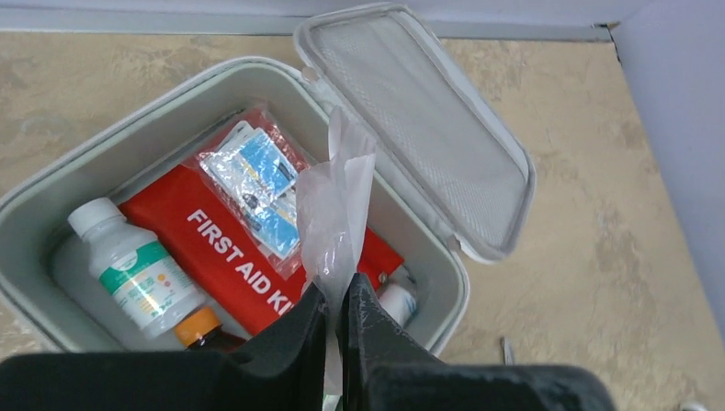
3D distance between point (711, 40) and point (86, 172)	74.4 centimeters.
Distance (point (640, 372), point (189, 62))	59.6 centimeters.
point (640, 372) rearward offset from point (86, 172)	21.9 centimeters.
